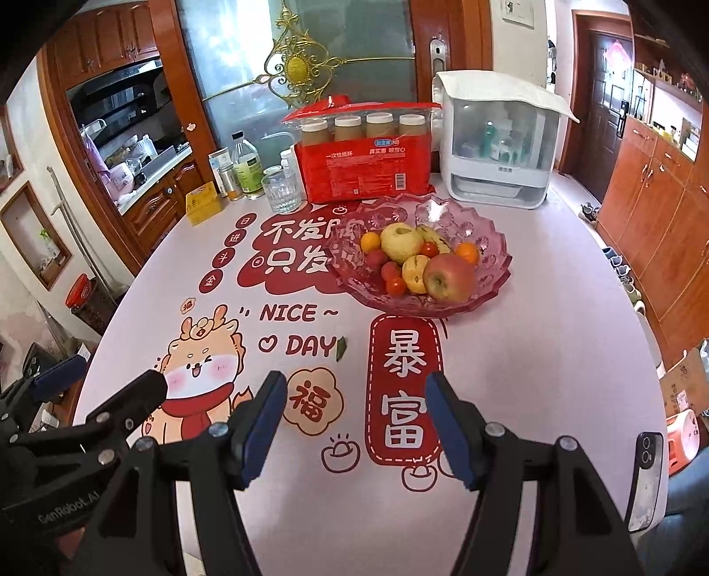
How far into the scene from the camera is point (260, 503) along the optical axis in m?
0.238

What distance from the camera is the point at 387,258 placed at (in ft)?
1.327

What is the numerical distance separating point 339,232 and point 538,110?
0.472m

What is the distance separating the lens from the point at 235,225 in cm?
59.8

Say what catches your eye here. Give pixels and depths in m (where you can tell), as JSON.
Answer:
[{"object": "red apple", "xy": [448, 277], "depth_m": 0.308}, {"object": "banana", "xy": [436, 239], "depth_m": 0.406}, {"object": "pink glass fruit bowl", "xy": [492, 247]}, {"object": "smaller yellow fruit", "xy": [415, 273], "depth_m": 0.363}, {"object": "large yellow pear", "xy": [401, 243], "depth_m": 0.392}, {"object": "small leaf", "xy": [341, 348], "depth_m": 0.356}]

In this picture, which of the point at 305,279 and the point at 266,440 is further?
the point at 305,279

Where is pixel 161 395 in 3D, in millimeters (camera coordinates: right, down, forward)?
(-95, 45, 102)

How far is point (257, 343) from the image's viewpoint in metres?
0.378

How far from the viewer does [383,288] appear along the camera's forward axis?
1.304 ft

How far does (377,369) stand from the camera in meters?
0.333

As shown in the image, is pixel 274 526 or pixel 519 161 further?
pixel 519 161

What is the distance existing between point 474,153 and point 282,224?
43.7 centimetres

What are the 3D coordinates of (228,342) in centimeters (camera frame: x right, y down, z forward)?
(-19.7, 5.9, 38.5)

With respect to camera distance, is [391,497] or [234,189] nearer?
[391,497]

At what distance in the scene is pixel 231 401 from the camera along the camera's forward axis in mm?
323

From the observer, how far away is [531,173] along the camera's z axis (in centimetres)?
42.7

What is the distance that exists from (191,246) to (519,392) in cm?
72.9

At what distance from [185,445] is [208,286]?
470 mm
